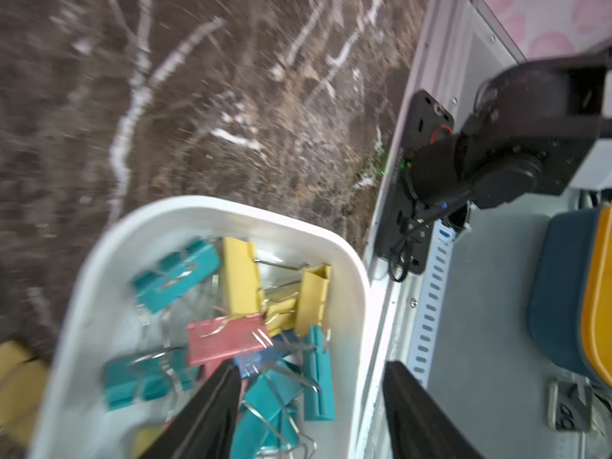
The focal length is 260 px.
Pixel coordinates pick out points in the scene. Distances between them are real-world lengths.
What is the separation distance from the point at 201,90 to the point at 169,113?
0.03 m

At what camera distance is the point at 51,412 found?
106 millimetres

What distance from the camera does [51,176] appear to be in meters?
0.16

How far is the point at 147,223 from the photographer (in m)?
0.13

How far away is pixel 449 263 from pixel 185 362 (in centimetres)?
30.3

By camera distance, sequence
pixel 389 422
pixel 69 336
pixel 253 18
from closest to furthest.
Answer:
pixel 389 422
pixel 69 336
pixel 253 18

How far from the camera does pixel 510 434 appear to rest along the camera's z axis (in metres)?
0.36

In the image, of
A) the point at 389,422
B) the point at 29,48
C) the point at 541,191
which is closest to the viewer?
the point at 389,422

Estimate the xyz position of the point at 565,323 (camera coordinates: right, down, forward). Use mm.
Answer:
(353, 119, 342)

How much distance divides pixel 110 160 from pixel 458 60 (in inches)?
16.75

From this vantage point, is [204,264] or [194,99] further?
[194,99]

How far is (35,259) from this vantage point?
0.512 feet

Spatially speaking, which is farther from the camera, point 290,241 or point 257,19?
point 257,19

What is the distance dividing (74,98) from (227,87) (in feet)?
0.33

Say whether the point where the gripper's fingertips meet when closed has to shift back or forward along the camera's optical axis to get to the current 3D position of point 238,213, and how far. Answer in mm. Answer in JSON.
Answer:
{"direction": "forward", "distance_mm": 51}

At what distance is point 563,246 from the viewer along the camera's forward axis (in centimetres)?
38.9

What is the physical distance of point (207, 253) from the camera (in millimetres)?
176

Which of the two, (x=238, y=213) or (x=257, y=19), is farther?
(x=257, y=19)

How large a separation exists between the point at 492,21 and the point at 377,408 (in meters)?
0.55

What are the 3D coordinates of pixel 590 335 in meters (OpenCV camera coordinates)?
(0.361, 0.126, 0.318)

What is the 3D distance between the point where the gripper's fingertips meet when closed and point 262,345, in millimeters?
86

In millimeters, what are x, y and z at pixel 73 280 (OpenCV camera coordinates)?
(-144, 30, 163)

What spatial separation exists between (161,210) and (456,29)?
0.44 metres

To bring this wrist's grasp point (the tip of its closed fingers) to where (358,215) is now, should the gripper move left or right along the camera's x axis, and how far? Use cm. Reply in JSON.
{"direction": "right", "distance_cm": 5.2}

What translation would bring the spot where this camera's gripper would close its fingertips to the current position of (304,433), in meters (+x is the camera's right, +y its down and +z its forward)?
(-0.003, 0.104, 0.113)

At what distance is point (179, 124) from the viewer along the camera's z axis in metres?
0.20

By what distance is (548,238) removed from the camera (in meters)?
0.42
